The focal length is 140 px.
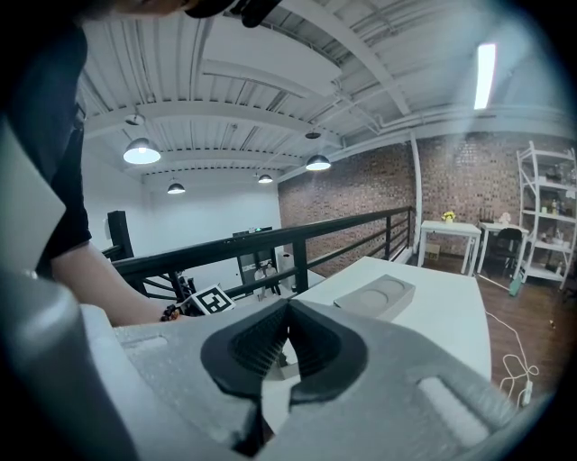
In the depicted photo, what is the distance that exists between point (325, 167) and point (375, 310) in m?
2.820

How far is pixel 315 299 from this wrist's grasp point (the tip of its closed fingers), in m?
0.383

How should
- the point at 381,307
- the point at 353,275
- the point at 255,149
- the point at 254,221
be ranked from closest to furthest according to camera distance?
the point at 381,307 < the point at 353,275 < the point at 255,149 < the point at 254,221

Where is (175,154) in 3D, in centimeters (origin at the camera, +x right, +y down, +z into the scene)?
(-288.6, -195.5, 255.1)

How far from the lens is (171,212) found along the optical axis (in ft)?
12.164

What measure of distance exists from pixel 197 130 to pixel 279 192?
423.1 centimetres

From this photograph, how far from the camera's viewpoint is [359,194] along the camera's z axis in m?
3.177

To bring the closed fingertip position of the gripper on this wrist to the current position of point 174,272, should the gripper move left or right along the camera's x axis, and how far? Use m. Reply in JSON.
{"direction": "left", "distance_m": 0.393}

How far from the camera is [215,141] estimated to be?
8.784ft

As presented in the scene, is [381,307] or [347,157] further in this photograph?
[347,157]

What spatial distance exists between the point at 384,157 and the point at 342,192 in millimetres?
1407

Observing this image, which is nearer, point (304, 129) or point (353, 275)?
point (353, 275)

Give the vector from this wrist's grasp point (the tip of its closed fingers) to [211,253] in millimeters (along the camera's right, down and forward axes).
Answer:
(-273, 24, 337)

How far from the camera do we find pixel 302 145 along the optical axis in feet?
11.548

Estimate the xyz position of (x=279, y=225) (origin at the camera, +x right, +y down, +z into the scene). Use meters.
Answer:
(-0.452, -0.282, 5.973)

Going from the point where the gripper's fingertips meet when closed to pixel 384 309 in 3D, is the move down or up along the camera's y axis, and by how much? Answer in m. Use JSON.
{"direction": "down", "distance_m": 0.129}

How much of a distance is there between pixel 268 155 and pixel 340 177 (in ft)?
7.350

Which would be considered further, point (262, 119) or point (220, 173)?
point (220, 173)

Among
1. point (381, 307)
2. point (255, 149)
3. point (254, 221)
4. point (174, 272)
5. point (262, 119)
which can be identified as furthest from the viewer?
point (254, 221)

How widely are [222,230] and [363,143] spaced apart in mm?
5136

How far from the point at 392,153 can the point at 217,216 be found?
17.870 feet

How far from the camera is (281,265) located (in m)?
5.005

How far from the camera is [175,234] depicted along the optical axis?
3850 millimetres

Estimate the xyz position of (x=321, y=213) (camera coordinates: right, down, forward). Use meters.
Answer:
(1.000, -0.582, 4.288)

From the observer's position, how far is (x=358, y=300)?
31.0cm

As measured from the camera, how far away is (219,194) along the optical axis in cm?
446.8

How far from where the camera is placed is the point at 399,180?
234.2 centimetres
